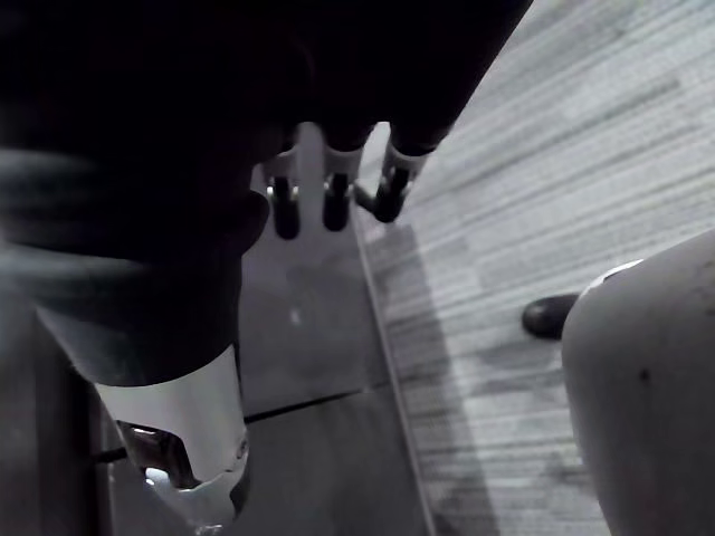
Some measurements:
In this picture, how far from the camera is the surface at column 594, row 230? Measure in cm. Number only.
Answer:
49.8
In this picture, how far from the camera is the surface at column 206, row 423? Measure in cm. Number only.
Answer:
7.1
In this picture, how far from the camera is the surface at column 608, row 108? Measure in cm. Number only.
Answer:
50.5
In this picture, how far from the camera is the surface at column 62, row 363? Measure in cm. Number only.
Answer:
17.4
